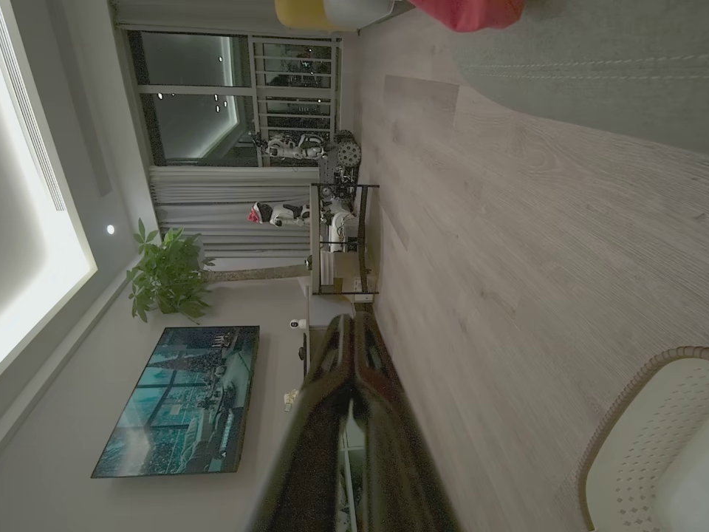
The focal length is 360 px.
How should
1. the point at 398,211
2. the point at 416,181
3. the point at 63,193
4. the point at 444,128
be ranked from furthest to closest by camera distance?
the point at 63,193 > the point at 398,211 > the point at 416,181 > the point at 444,128

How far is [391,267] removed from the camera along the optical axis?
2.168 meters

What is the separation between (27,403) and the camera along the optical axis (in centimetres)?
232.7

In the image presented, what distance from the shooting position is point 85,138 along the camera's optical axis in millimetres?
3363

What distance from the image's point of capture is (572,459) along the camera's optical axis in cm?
70.4

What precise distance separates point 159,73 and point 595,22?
14.120 ft

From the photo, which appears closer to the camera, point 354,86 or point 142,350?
point 142,350

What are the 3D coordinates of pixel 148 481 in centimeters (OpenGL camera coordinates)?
(-110.3, -115.2, -193.2)

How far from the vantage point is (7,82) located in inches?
101.21

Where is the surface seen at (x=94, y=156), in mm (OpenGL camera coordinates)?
(-2508, 1057, -3490)

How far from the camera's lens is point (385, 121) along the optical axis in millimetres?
2227

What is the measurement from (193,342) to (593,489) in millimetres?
2724

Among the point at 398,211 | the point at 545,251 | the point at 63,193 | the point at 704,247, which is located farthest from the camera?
the point at 63,193

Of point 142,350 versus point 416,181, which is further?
point 142,350

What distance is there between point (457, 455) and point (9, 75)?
3737mm

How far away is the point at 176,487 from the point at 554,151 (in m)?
2.245

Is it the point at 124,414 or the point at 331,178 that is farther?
the point at 331,178

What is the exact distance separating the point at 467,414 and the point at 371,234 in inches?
69.93

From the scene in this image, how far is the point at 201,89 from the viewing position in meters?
3.678

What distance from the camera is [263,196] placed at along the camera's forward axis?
382.0cm

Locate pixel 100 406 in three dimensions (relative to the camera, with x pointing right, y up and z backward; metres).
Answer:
(-1.643, -0.914, -2.340)

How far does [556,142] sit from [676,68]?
0.562 metres

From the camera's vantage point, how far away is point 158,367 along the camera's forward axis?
2506 mm
